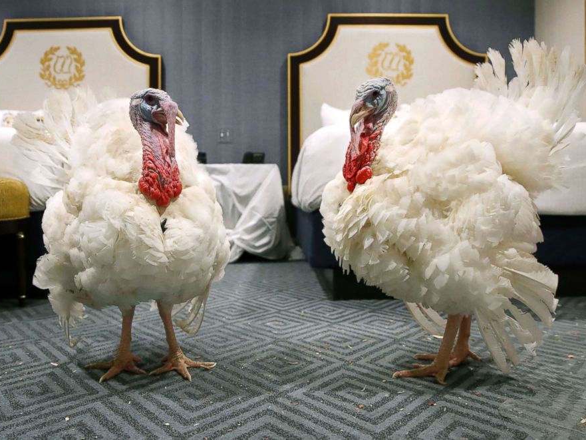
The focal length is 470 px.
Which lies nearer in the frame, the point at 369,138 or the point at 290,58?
the point at 369,138

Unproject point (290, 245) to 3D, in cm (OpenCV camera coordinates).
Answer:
(-2, 22, 392)

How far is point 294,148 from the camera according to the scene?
4.42 m

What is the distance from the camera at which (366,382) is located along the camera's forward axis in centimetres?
133

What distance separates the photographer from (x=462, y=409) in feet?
3.84

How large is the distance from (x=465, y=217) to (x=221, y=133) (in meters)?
3.57

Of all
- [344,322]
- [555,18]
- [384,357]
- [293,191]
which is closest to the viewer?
[384,357]

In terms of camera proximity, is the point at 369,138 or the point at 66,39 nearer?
the point at 369,138

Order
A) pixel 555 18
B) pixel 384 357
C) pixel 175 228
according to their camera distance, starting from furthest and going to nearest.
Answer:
pixel 555 18
pixel 384 357
pixel 175 228

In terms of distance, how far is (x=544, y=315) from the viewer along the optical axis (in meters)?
1.30

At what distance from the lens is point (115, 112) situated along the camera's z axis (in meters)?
1.48

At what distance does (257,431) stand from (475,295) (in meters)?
0.63

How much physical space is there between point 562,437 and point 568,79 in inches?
37.7

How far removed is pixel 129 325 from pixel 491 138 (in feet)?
3.87

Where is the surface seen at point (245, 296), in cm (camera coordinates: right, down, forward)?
(-25, 40, 245)

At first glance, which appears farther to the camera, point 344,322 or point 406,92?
point 406,92

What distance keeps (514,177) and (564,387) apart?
597mm

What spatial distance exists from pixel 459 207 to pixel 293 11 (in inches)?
149

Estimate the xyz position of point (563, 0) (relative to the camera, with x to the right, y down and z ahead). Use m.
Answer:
(2.32, -1.88, 4.04)

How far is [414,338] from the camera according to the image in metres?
1.73

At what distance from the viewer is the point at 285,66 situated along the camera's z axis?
14.6 feet

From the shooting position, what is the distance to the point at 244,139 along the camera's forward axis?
4.51 meters

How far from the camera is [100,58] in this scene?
14.4 feet
